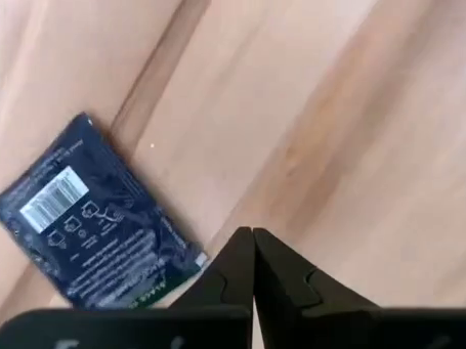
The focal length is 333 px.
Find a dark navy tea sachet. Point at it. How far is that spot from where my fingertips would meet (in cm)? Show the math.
Where the fingertips would meet: at (253, 245), depth ≈ 11.0 cm
Dark navy tea sachet: at (92, 221), depth ≈ 12.9 cm
Forward = object depth - fingertip depth = 12.9 - 11.0 = 1.9 cm
Right of the fingertips ≈ -6.1 cm
Down from the fingertips ≈ -0.6 cm
Straight-line distance = √(forward² + right² + down²) = √(1.9² + (-6.1)² + (-0.6)²) = 6.4 cm
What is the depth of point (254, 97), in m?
0.11
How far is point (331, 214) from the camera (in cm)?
12.0
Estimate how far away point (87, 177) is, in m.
0.12
